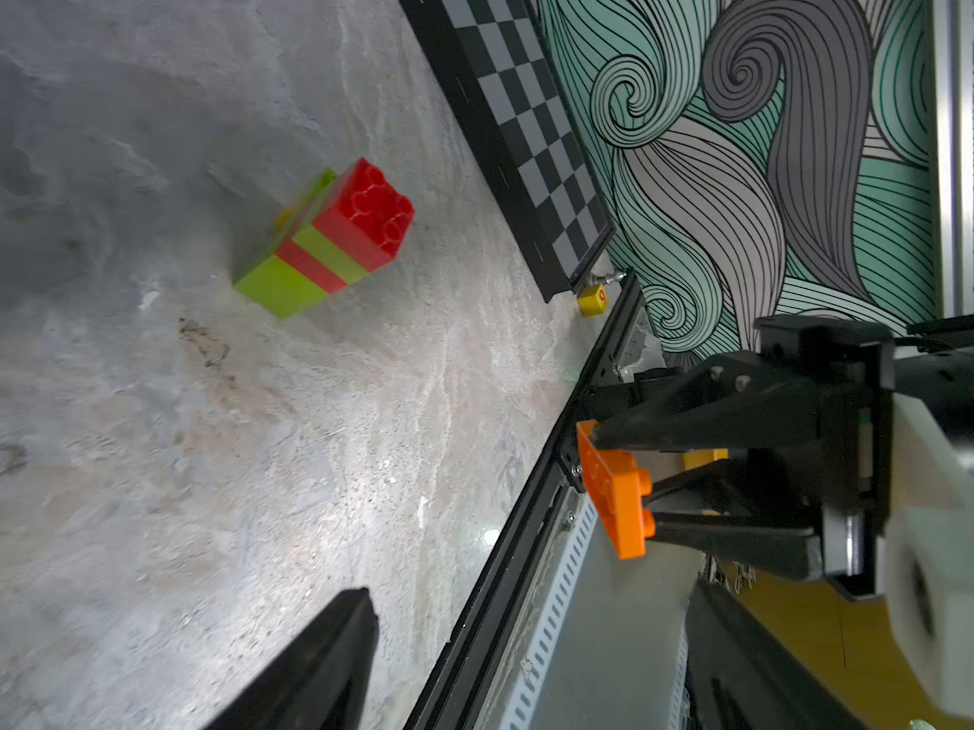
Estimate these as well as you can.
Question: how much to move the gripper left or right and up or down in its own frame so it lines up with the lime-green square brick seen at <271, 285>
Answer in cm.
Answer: Left: 14.0 cm, up: 2.7 cm

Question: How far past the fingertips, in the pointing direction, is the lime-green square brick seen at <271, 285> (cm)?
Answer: 15.6 cm

